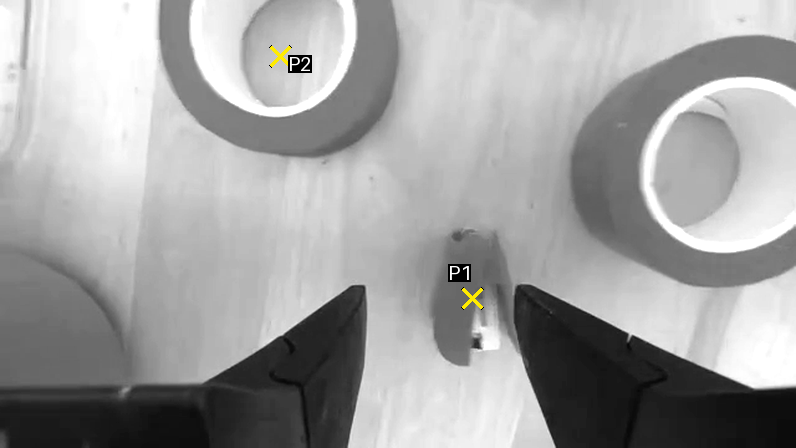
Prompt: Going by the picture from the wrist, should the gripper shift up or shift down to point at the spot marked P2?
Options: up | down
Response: up

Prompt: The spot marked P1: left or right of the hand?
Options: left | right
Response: right

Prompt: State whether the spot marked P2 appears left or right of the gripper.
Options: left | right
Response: left

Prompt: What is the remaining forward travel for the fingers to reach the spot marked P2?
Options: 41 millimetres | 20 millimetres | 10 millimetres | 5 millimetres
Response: 41 millimetres

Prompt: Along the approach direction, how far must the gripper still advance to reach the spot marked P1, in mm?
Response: 5 millimetres

